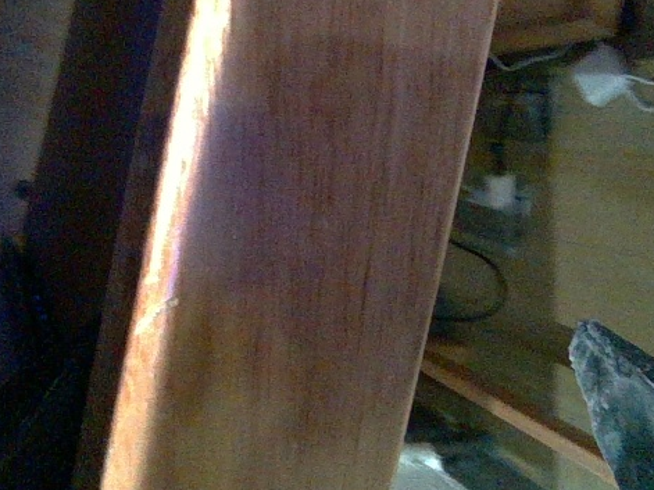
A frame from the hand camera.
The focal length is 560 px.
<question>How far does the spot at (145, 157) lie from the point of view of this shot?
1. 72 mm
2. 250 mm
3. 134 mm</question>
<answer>1.</answer>
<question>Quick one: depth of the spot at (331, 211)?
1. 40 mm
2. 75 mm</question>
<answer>2.</answer>
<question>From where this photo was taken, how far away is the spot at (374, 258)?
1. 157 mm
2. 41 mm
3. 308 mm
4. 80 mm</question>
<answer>4.</answer>
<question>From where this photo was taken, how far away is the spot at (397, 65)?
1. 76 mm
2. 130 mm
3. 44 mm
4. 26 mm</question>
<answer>1.</answer>
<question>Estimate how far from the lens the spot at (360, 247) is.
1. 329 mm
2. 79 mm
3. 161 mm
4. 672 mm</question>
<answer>2.</answer>
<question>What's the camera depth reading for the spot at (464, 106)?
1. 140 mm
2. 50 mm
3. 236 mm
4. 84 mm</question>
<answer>4.</answer>
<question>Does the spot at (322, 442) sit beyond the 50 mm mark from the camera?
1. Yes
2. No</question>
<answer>1.</answer>
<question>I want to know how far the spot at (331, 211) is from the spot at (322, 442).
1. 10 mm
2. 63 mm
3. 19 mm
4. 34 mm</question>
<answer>4.</answer>
